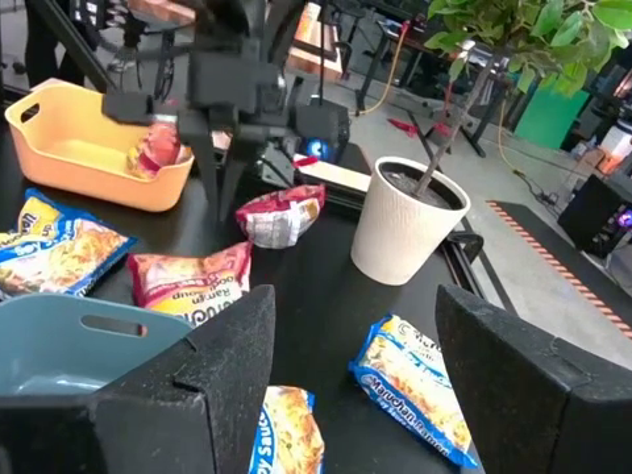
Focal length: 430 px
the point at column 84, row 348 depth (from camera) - 12.7 in
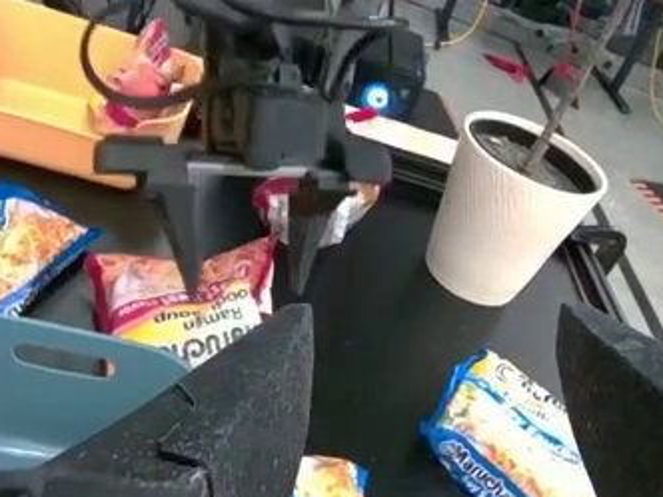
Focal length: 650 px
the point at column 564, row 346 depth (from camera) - 4.0 in
